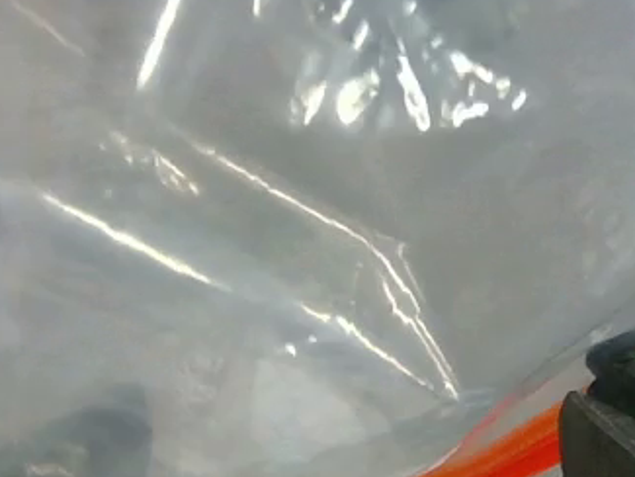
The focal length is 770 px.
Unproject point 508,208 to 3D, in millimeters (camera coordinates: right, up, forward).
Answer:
(105, 16, 417)

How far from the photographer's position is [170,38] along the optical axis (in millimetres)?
358

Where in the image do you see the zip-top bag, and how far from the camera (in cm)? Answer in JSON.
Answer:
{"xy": [227, 198], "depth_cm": 34.6}

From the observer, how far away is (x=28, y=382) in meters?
0.285

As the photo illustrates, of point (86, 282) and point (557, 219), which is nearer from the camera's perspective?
point (86, 282)

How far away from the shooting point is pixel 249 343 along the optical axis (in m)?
0.326

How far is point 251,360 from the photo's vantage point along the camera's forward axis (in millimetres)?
326

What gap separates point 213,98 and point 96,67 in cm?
5.3

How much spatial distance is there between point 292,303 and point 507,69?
7.75 inches

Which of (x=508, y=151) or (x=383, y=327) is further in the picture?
(x=508, y=151)

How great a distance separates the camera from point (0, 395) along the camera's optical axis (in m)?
0.279

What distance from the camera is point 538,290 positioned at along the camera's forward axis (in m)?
0.410

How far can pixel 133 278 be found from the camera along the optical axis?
31.1 cm

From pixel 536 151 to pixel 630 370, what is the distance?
0.309 metres

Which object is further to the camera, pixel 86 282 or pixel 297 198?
pixel 297 198

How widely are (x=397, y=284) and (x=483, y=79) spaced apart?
0.135 meters

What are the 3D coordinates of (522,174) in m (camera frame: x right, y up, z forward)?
(0.114, 0.035, 0.425)

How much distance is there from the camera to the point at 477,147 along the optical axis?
16.44 inches
